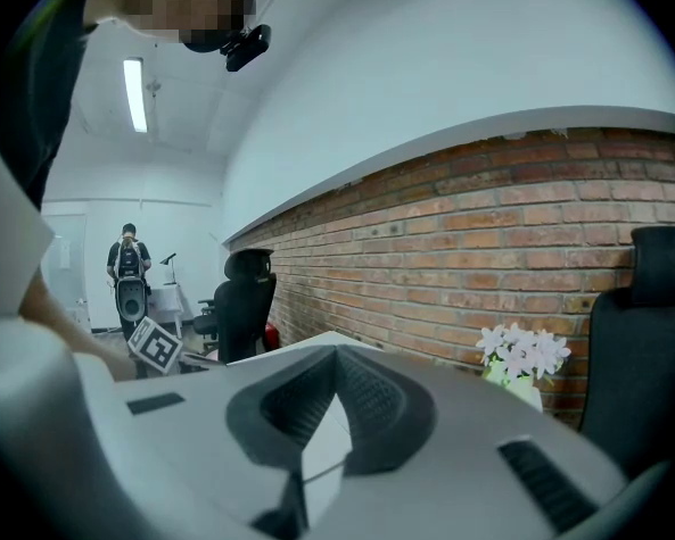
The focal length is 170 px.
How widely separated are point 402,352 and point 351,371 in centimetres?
62.3

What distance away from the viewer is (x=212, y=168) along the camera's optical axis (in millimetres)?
2516

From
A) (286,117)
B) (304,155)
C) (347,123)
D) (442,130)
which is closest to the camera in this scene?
(442,130)

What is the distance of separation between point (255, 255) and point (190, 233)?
8.775 feet

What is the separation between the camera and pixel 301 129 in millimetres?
766

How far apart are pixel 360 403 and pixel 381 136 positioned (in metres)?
0.63

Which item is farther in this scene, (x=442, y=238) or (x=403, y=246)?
(x=403, y=246)

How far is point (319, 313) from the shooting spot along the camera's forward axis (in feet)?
3.13

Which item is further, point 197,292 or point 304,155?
point 197,292

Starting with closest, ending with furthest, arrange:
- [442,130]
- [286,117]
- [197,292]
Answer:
[442,130]
[286,117]
[197,292]

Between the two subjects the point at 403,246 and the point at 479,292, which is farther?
the point at 403,246

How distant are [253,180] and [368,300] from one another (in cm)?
143.2

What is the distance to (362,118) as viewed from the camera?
1.608 ft

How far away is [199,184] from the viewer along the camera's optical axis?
2409 mm

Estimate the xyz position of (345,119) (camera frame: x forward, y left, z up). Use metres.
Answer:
(0.544, -0.036, 0.597)

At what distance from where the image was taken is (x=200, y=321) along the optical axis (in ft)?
5.08

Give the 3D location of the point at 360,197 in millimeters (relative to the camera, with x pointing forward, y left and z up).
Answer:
(707, -101, 317)

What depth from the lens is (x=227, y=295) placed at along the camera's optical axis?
2.235 ft

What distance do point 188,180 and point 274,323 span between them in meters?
3.12

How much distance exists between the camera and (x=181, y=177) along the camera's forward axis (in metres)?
2.19

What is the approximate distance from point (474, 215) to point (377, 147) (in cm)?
36.4

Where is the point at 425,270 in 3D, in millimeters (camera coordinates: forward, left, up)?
(538, -291, -2)

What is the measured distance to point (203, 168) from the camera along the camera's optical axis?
7.922ft
